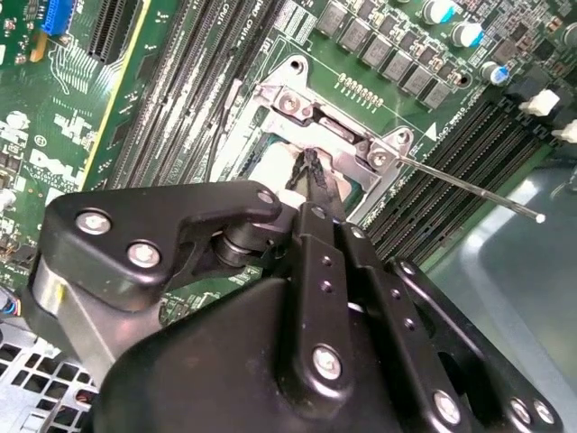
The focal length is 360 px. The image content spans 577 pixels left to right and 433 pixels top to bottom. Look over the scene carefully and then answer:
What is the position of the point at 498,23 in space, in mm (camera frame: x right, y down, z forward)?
(81, -74, 136)

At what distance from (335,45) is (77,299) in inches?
4.95

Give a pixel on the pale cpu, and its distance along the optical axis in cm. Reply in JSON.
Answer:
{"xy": [269, 166], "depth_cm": 15.9}

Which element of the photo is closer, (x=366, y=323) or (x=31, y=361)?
(x=366, y=323)

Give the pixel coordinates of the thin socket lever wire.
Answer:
[469,185]

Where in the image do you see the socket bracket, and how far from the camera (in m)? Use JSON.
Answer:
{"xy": [343, 135], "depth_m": 0.155}

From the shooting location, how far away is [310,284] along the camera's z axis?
83 mm

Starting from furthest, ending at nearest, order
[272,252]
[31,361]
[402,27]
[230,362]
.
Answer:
[31,361] > [402,27] > [272,252] > [230,362]

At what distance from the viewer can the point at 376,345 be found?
0.280 ft

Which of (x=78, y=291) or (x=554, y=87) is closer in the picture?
(x=78, y=291)

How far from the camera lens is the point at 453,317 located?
0.11m

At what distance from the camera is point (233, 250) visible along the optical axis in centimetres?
11.1

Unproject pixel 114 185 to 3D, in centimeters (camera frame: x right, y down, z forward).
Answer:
(-8.2, -1.3, 16.9)

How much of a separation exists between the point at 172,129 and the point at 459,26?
0.12 meters

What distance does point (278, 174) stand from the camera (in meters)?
0.16

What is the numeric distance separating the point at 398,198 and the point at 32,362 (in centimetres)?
26.3

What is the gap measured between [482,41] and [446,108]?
0.03 meters

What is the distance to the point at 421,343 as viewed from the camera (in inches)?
3.23

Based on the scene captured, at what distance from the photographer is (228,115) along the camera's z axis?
0.15m

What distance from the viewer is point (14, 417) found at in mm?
217
